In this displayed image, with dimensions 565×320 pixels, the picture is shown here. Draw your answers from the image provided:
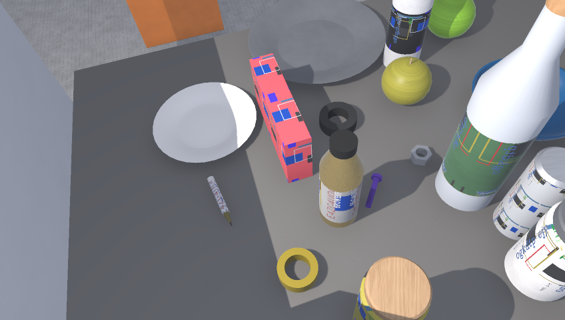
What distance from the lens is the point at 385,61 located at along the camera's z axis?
0.697 meters

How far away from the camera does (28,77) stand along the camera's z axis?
0.667 metres

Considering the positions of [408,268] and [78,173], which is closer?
[408,268]

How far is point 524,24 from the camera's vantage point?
29.06 inches

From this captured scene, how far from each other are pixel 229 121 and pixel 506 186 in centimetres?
41.6

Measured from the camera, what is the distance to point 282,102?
550 mm

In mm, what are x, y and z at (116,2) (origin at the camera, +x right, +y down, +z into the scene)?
(-834, -790, 2033)

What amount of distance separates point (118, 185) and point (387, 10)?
587mm

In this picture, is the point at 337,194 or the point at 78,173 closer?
the point at 337,194

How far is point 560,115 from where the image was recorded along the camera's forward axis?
23.78 inches

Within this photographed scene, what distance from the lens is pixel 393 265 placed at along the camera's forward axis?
36.6 centimetres

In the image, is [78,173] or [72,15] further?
[72,15]

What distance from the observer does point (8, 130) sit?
22.32 inches

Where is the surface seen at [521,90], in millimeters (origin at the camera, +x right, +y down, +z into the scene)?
(220, -64, 373)

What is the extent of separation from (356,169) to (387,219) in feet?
0.435

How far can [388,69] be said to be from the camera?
0.620 meters

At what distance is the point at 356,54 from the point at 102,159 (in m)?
0.460
